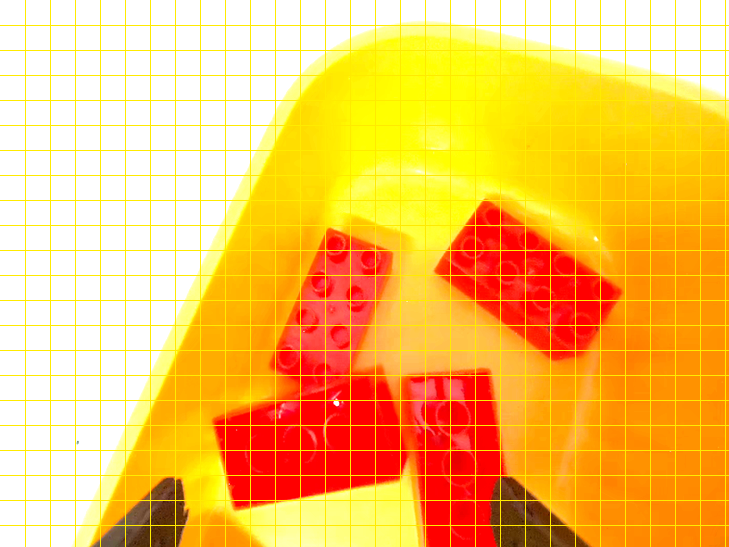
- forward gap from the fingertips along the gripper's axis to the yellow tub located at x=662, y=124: 6.1 centimeters
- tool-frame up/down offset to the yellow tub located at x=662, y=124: up: 8.4 centimeters
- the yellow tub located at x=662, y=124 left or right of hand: right
